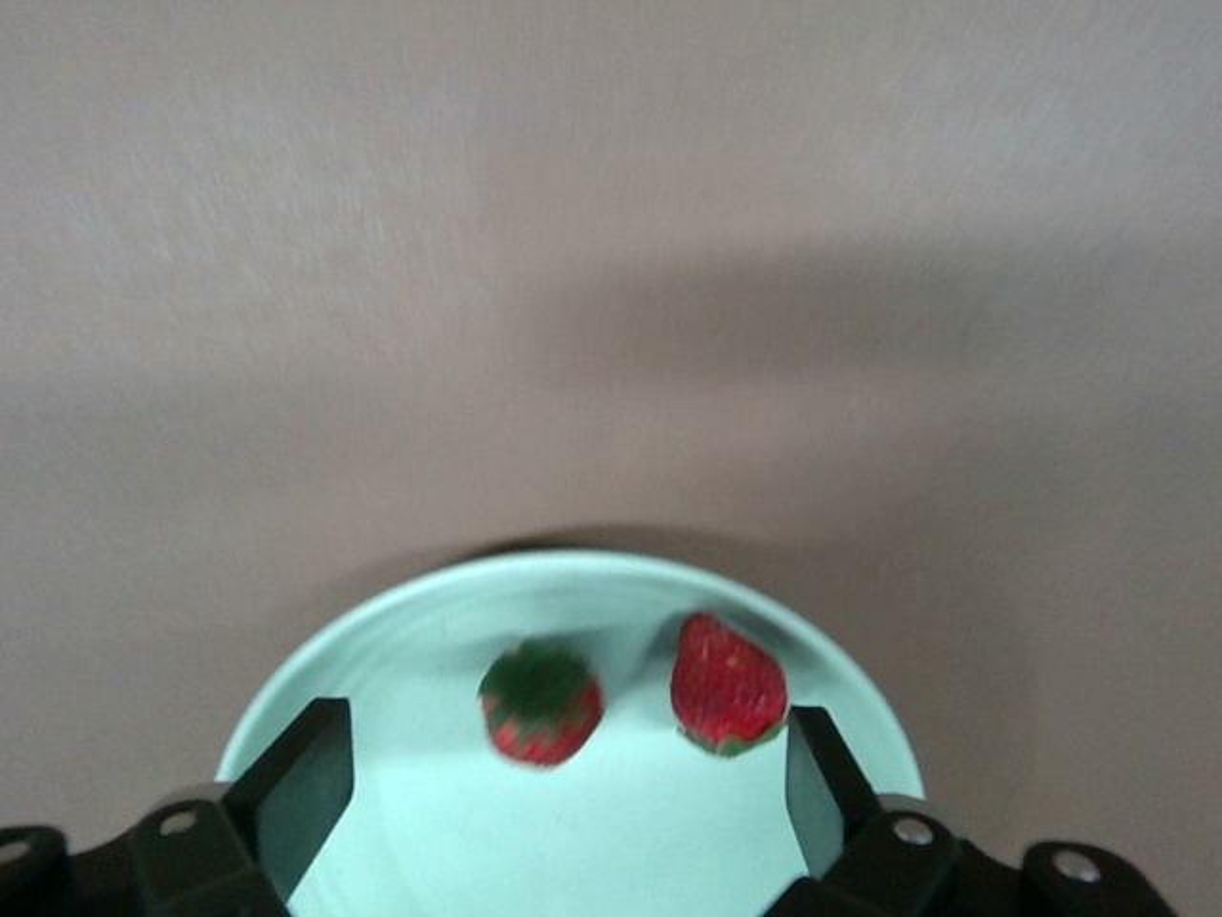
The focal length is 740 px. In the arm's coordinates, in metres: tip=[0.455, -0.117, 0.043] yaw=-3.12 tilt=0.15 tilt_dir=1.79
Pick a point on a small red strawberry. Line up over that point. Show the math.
Small red strawberry: pixel (728, 686)
Where the gripper would land: (574, 664)
Gap right in the picture ≈ 0.041 m
Gap up in the picture ≈ -0.003 m
Picture right, in the arm's axes = (cos(yaw), sin(yaw)) = (cos(-3.12), sin(-3.12)) = (-1.000, -0.022)
Picture up, in the arm's axes = (-sin(yaw), cos(yaw)) = (0.022, -1.000)
Move = gap right * picture right + gap up * picture up = 0.041 * (-1.000, -0.022) + (-0.003) * (0.022, -1.000) = (-0.041, 0.002) m
Goal = tip + move = (0.455, -0.117) + (-0.041, 0.002) = (0.414, -0.115) m
Length of the move = sqrt((-0.041)^2 + 0.002^2) = 0.041 m
Lined up before the move (within 0.02 m)? 0.041 >= 0.02, so no
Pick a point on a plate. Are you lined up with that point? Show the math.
Plate: pixel (646, 826)
Where the gripper would land: (574, 664)
Gap right in the picture ≈ 0.020 m
Gap up in the picture ≈ -0.060 m
Picture right, in the arm's axes = (cos(yaw), sin(yaw)) = (cos(-3.12), sin(-3.12)) = (-1.000, -0.022)
Picture up, in the arm's axes = (-sin(yaw), cos(yaw)) = (0.022, -1.000)
Move = gap right * picture right + gap up * picture up = 0.020 * (-1.000, -0.022) + (-0.060) * (0.022, -1.000) = (-0.021, 0.060) m
Goal = tip + move = (0.455, -0.117) + (-0.021, 0.060) = (0.434, -0.057) m
Length of the move = sqrt((-0.021)^2 + 0.060^2) = 0.064 m
Lined up (within 0.02 m)? 0.064 >= 0.02, so no
